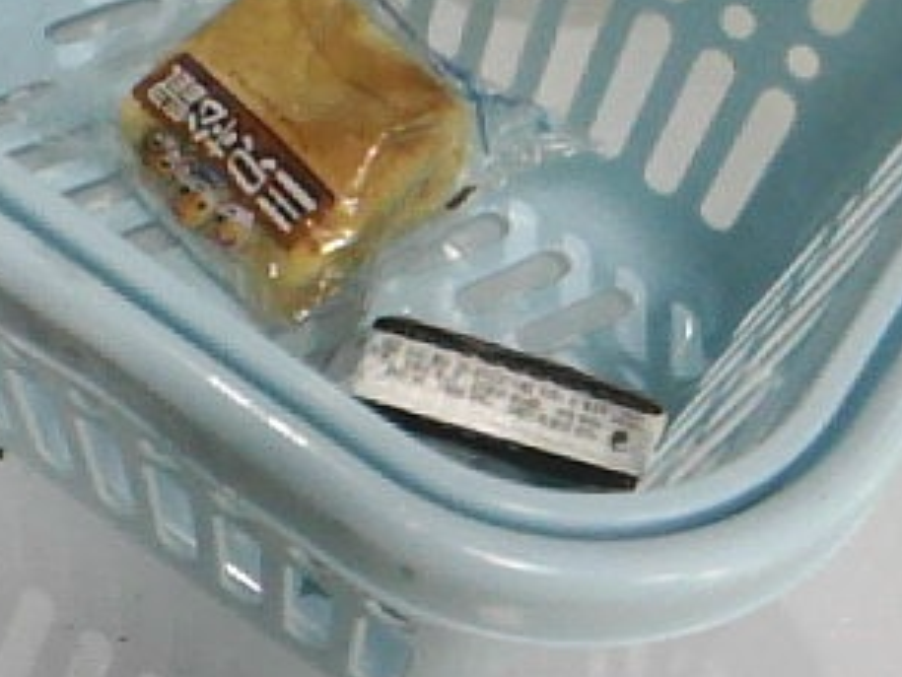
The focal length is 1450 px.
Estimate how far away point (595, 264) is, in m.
0.434
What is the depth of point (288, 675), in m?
0.376
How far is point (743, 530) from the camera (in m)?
0.197
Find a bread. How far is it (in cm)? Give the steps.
Location: (294, 137)
Opposite edges: (204, 26), (388, 239)
Span in pixels = sqrt((388 - 204)^2 + (239 - 26)^2) = 281 px
True span ≈ 7.6 cm
Depth = focal length * true span / span in pixels = 1450 * 7.6 / 281 = 39.2 cm
